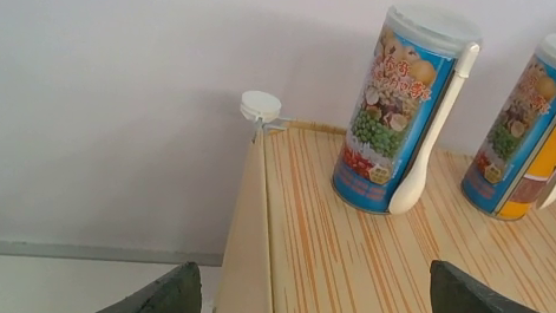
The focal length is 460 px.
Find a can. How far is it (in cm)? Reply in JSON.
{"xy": [420, 44], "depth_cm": 27.8}
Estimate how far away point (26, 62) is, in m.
0.452
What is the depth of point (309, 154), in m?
0.401
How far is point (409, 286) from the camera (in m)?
0.310
